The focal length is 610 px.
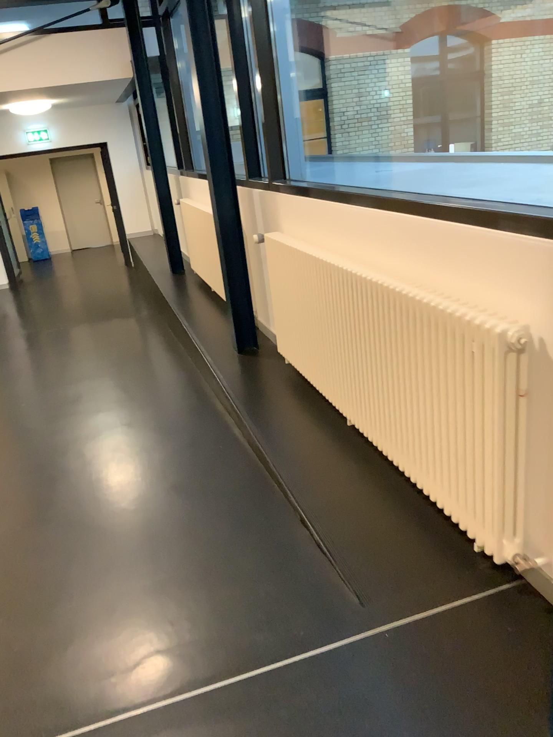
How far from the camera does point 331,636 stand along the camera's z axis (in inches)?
70.0

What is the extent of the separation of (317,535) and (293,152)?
238 cm

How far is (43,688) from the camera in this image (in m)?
1.74

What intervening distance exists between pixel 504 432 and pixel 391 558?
0.63 meters

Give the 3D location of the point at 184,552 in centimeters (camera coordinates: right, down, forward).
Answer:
(-34, 72, 230)

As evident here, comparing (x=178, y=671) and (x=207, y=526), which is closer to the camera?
(x=178, y=671)

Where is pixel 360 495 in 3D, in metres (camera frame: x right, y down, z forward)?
(0.34, 0.54, 2.44)

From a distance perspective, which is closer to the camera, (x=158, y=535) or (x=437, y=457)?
(x=437, y=457)

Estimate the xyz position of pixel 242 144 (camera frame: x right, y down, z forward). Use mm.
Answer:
(-225, -1464, 4141)

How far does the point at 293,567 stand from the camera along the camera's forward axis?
211 centimetres

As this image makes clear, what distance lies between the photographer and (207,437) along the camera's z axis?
3365 mm

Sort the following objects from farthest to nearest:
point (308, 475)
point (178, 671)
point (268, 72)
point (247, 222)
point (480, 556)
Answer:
point (247, 222), point (268, 72), point (308, 475), point (480, 556), point (178, 671)

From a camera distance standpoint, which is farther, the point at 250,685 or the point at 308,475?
the point at 308,475

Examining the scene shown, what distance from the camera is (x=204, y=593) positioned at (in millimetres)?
2049

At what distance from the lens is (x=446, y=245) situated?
76.4 inches

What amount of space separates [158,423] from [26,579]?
1.48 metres

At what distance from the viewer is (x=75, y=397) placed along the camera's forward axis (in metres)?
4.34

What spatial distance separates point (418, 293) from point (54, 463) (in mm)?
2235

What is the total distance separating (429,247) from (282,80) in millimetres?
2081

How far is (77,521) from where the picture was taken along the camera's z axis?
2.65 meters

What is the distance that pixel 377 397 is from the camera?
2457mm

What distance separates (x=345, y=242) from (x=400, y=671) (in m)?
1.71

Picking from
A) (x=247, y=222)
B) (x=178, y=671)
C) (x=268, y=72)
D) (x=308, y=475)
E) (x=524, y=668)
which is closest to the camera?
(x=524, y=668)
